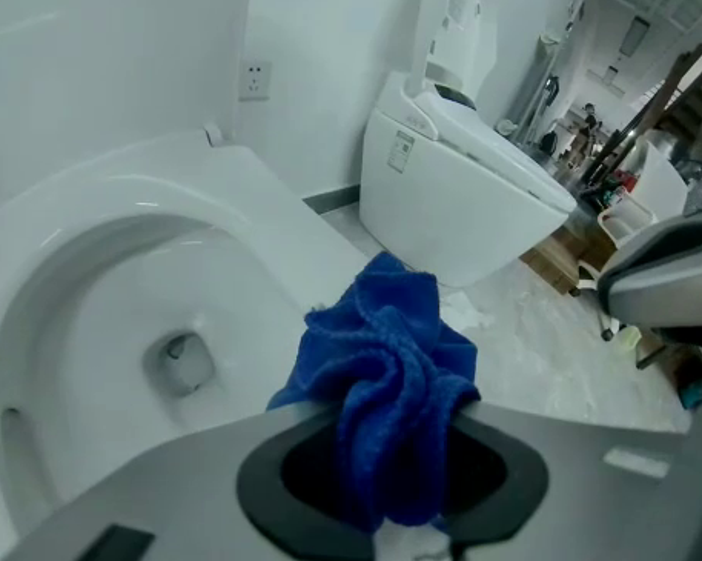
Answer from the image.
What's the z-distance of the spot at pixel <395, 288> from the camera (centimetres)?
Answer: Looks like 11.0cm.
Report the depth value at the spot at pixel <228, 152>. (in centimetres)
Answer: Depth: 21.6cm.
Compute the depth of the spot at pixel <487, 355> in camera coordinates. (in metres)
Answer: 0.616m, roughly.
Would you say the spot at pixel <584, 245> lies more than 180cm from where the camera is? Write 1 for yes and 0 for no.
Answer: 0
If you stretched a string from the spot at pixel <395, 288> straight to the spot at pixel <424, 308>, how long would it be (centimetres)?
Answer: Best guess: 1.7cm.
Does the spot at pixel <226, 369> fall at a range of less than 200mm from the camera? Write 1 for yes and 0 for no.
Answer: 0
